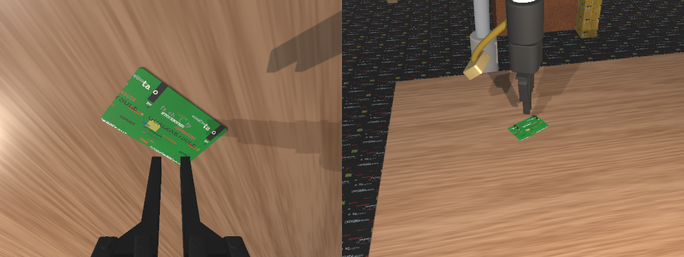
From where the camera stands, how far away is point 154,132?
18.4cm

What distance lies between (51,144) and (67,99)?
0.158 feet

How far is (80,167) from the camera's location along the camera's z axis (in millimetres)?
207

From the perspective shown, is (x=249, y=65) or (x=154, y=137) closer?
(x=249, y=65)

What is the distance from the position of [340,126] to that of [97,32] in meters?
0.20

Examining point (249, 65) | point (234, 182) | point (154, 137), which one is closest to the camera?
point (249, 65)

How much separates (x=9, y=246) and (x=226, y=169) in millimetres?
285

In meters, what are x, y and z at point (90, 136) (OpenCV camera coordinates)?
(-0.065, 0.006, 0.185)

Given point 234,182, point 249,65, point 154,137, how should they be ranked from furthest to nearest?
point 234,182 > point 154,137 > point 249,65

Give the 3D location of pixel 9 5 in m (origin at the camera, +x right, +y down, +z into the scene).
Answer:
(-0.090, -0.069, 0.127)

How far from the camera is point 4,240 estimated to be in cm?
28.0

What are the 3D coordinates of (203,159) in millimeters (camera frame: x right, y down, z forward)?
(29, 27, 204)

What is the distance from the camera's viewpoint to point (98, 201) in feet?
0.78

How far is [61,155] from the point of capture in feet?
0.65

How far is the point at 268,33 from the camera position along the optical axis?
139mm

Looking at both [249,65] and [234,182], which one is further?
[234,182]

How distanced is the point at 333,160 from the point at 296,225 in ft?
0.36

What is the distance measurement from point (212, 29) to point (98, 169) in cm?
15.1

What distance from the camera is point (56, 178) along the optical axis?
0.21 m

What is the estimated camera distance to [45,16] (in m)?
0.13

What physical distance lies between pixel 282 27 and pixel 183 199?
0.384 feet

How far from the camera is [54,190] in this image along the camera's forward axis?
0.740ft
